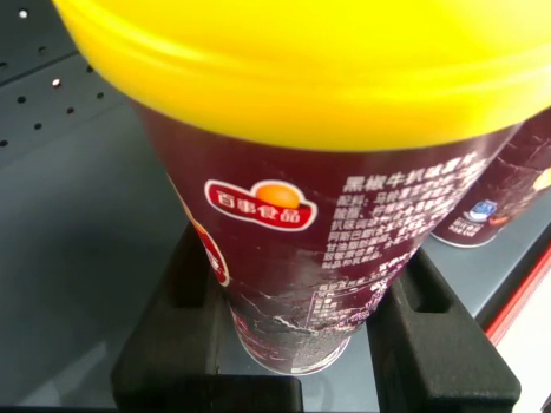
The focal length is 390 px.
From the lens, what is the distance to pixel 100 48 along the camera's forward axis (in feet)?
0.125

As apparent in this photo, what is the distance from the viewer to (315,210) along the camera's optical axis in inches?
1.95

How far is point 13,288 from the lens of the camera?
0.218 m

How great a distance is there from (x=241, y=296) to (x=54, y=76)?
237mm

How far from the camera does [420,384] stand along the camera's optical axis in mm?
69

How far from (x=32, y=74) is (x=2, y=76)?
0.016 m

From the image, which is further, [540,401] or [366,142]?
[540,401]

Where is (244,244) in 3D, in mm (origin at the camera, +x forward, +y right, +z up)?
(60, -5, -6)

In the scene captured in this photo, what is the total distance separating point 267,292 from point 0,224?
238 mm

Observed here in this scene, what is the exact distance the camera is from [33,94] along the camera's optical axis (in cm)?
24.2

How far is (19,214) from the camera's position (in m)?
0.242

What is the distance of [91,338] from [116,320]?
16 millimetres

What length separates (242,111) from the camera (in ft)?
0.120

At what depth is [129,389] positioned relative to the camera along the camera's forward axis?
0.066m

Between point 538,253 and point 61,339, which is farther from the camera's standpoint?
point 538,253

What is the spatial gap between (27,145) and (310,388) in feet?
0.799

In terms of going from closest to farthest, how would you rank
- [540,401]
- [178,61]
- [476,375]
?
[178,61] → [476,375] → [540,401]

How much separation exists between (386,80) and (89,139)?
0.287m

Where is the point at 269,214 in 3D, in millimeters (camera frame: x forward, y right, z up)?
(51, -1, -1)

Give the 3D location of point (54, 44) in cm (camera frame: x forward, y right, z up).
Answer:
(23.2, -13.6, 10.0)

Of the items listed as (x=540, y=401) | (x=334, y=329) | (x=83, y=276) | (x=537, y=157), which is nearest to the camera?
(x=334, y=329)

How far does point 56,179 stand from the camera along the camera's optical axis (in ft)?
0.847

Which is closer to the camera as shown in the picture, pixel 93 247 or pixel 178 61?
pixel 178 61
